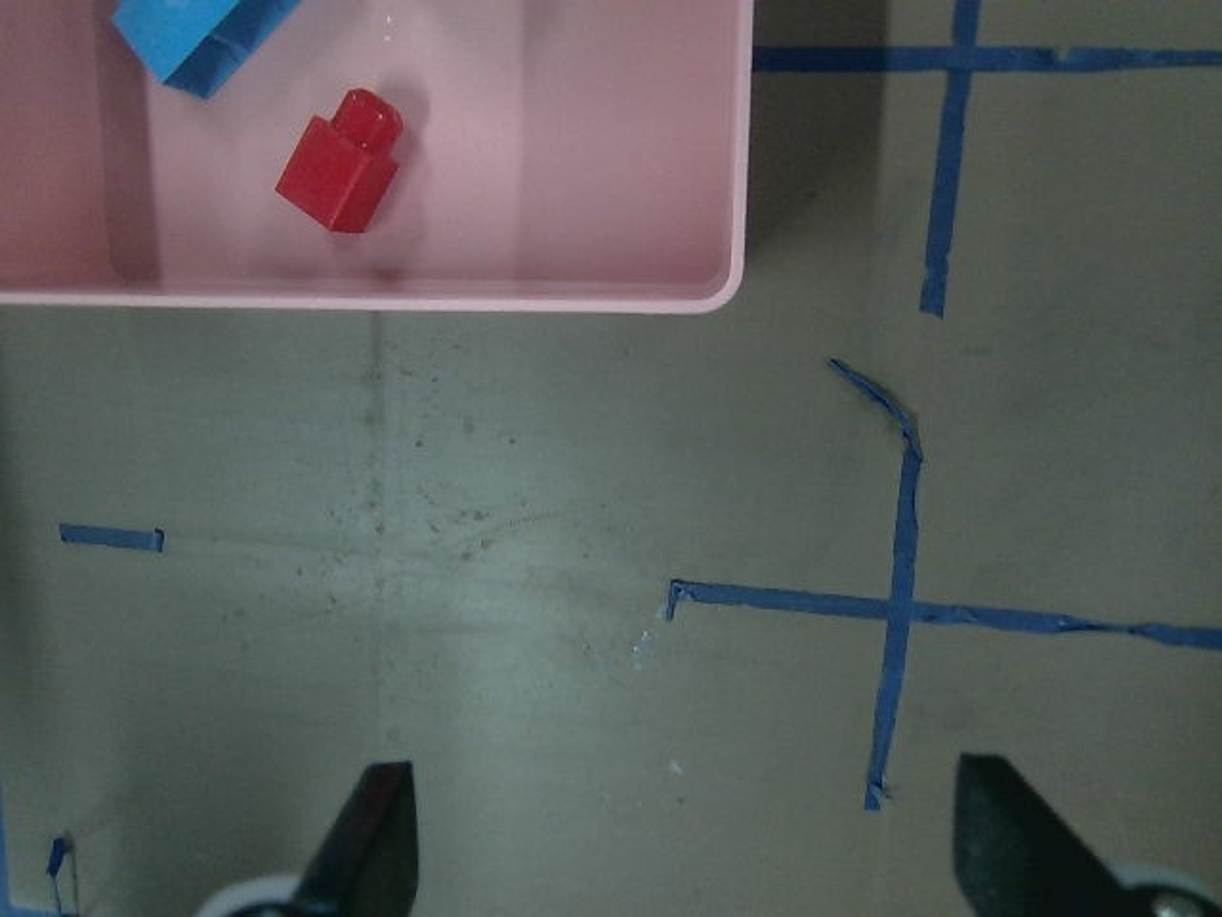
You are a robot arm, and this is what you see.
The estimate for the length of the red block @ (337, 176) is 6 centimeters.
